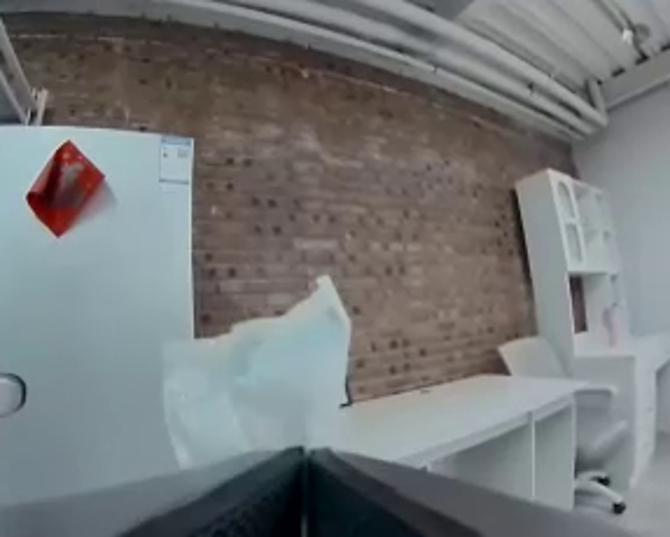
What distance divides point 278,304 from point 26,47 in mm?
1610

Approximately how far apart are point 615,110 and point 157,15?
3603mm

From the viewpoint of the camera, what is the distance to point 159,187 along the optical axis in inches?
26.69

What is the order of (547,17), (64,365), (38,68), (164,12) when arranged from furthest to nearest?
(547,17), (164,12), (38,68), (64,365)

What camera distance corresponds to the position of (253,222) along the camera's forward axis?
4.645 ft

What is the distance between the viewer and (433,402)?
137.3 cm

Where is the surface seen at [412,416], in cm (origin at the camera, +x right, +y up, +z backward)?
(28.6, -54.0, -121.9)

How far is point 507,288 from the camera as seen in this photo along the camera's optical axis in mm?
2127

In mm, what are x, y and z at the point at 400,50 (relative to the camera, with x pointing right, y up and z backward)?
(388, 1252, -1839)

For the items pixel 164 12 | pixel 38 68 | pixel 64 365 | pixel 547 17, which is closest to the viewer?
pixel 64 365

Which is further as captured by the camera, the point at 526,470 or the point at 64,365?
the point at 526,470

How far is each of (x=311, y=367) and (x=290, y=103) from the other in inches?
67.99

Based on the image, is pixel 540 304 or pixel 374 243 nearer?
pixel 374 243

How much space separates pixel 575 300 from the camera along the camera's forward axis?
240.9cm

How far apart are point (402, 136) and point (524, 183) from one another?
94.4 cm

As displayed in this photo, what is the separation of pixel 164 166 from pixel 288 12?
1249 millimetres

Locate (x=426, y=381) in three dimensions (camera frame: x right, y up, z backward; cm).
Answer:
(46.1, -56.6, -169.9)

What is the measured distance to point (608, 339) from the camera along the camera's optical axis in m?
2.08

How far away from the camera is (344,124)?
5.695 ft

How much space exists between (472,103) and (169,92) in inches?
79.21

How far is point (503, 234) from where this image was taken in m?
2.19

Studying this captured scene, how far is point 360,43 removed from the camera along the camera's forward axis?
5.525ft

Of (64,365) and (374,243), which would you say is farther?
(374,243)
